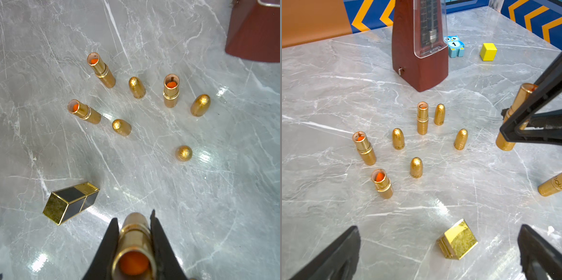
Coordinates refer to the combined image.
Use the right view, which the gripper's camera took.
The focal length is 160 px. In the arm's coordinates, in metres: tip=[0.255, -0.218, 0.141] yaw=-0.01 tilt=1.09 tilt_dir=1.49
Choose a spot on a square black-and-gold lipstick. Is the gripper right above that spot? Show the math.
Square black-and-gold lipstick: at (457, 239)
Where the gripper would land: (427, 249)
Gap right in the image ≈ 0.021 m
Gap up in the image ≈ 0.003 m
Image right, in the arm's axes = (cos(yaw), sin(yaw)) = (cos(-0.01), sin(-0.01)) = (1.000, -0.010)
Image up, in the arm's axes = (-sin(yaw), cos(yaw)) = (0.010, 1.000)
Move = gap right × image right + gap up × image up = 0.021 × (1.000, -0.010) + 0.003 × (0.010, 1.000) = (0.021, 0.003) m
New position = tip + move = (0.255, -0.218) + (0.021, 0.003) = (0.276, -0.215) m
Distance to move = √(0.021² + 0.003²) = 0.021 m
Lined up (within 0.02 m)? 0.021 ≥ 0.02, so no
